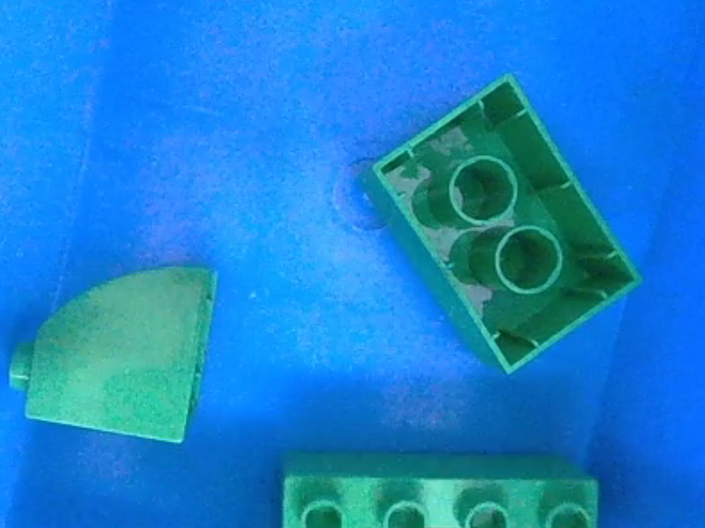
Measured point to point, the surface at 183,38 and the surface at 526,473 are 117 mm apart.
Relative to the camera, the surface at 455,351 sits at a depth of 160 mm.
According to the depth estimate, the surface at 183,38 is 152 mm from the camera.
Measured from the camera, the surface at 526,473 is 145 mm away.
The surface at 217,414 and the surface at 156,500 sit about 24 mm from each other.
